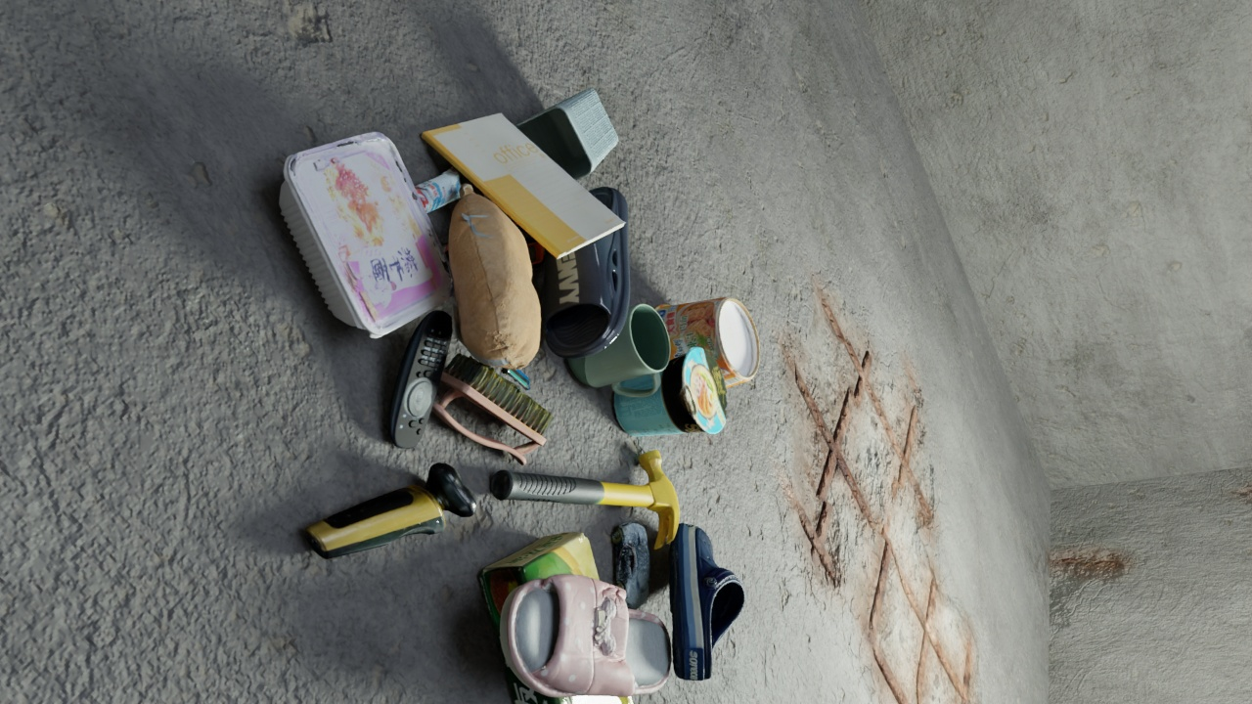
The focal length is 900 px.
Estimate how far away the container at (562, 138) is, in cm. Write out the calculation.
Opposite edges: (521, 131), (597, 91)
Actual size parallel to the image plane ~ 10.7 cm
Size in pixels = sqrt((597 - 521)**2 + (131 - 91)**2) = 86 px
Distance from the camera = focal length * actual size / size in pixels = 900 * 10.7 / 86 = 112.0 cm
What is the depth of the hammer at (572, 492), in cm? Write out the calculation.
Opposite edges: (496, 498), (667, 477)
Actual size parallel to the image plane ~ 20.1 cm
Size in pixels = sqrt((667 - 496)**2 + (498 - 477)**2) = 172 px
Distance from the camera = focal length * actual size / size in pixels = 900 * 20.1 / 172 = 105.2 cm
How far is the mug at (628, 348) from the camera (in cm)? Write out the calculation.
Opposite edges: (577, 381), (661, 316)
Actual size parallel to the image plane ~ 12.9 cm
Size in pixels = sqrt((661 - 577)**2 + (381 - 316)**2) = 106 px
Distance from the camera = focal length * actual size / size in pixels = 900 * 12.9 / 106 = 109.5 cm
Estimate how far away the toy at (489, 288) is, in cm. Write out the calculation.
Opposite edges: (471, 186), (497, 368)
Actual size parallel to the image plane ~ 18.1 cm
Size in pixels = sqrt((497 - 471)**2 + (368 - 186)**2) = 184 px
Distance from the camera = focal length * actual size / size in pixels = 900 * 18.1 / 184 = 88.5 cm
